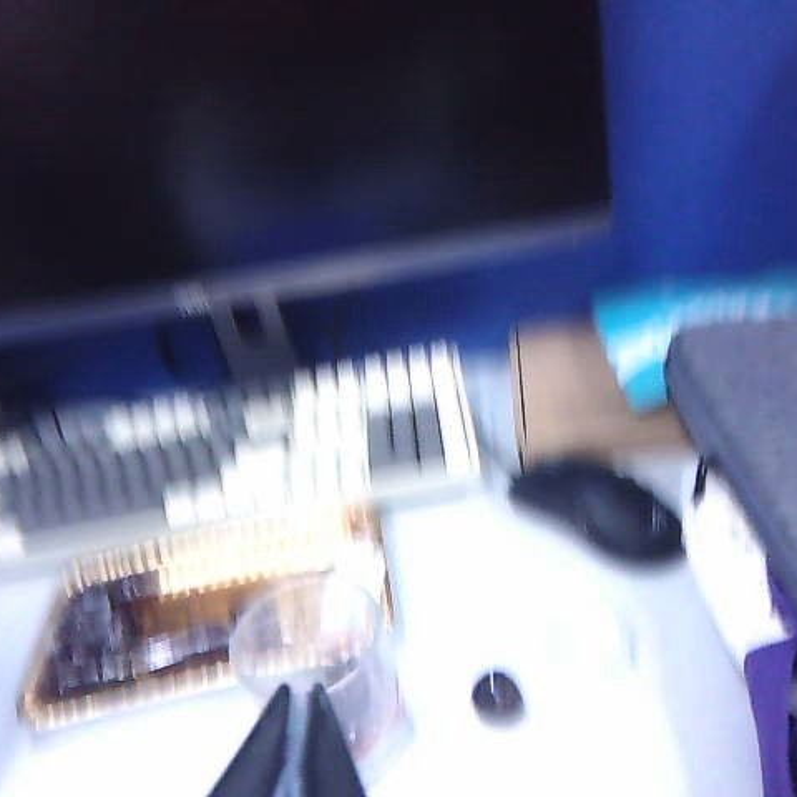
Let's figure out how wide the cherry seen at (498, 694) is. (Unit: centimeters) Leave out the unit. 2.9
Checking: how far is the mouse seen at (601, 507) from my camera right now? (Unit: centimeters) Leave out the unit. 49.3
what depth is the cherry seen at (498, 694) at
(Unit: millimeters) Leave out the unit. 427
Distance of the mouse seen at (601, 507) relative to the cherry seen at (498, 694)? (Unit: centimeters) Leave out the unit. 14.0
